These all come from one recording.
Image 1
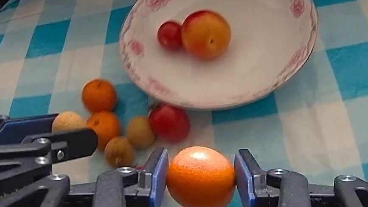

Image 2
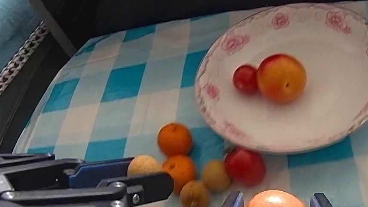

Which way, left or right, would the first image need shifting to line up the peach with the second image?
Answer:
right
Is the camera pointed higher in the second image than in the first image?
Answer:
yes
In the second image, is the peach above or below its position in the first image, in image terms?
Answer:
below
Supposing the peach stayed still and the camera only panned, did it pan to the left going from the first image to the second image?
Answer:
yes
